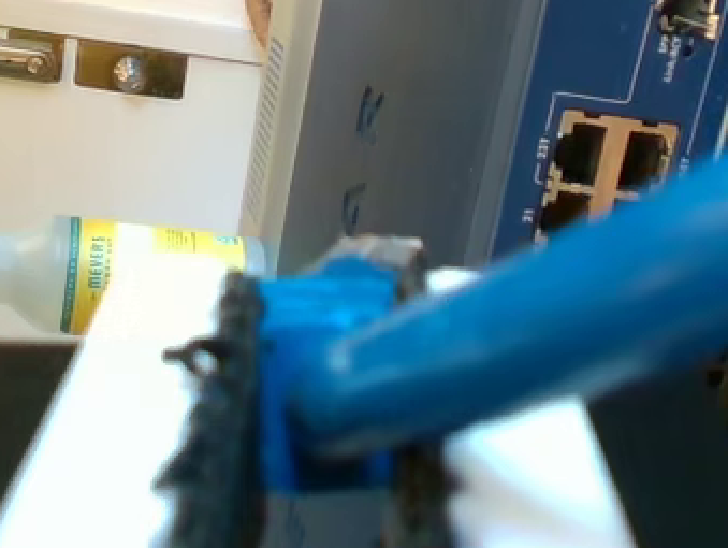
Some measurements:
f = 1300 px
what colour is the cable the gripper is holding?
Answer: blue
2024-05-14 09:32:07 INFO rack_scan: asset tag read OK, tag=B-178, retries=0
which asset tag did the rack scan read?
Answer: B-178
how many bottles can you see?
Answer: There is one bottle.
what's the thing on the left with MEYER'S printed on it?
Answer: It's a plastic bottle with a printed label.
is the spot located at x=634, y=3 nearer to camera compared to the plastic bottle located at x=78, y=269
Yes or no?
Answer: yes
